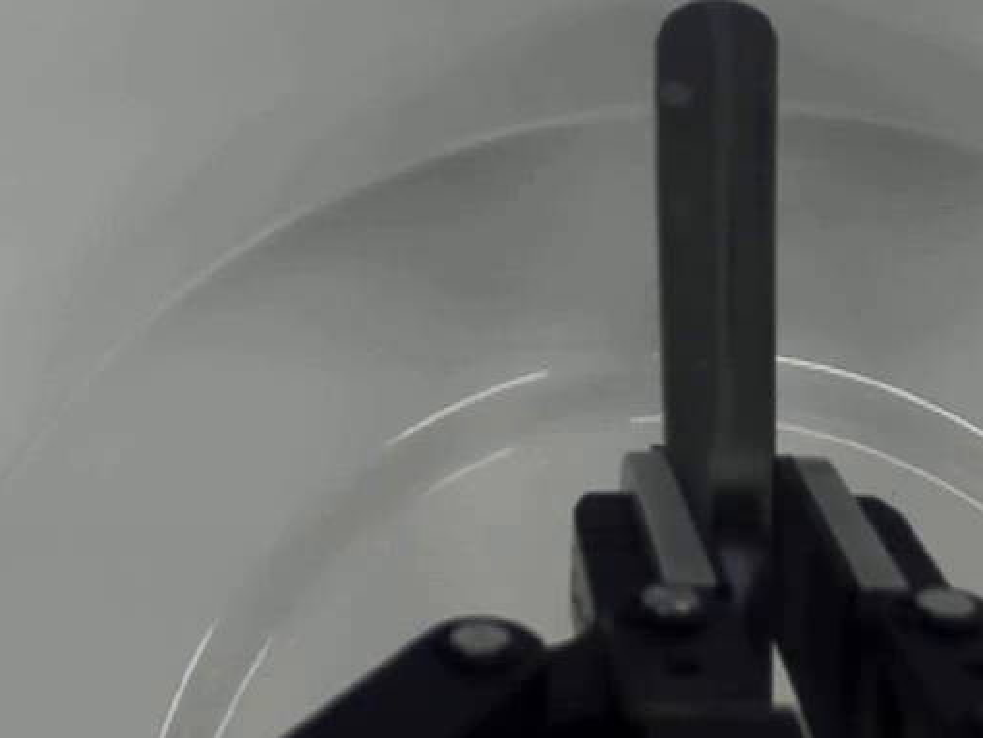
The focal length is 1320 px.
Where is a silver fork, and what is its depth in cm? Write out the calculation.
Location: (719, 250)
Endpoints: (715, 0), (715, 520)
Size in the image = 520 - 0 = 520 px
Real size ≈ 6.5 cm
Depth = focal length × real size / size in the image = 1320 × 6.5 / 520 = 16.5 cm
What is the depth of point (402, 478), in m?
0.216
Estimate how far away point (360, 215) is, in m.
0.204
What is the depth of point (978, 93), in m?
0.229
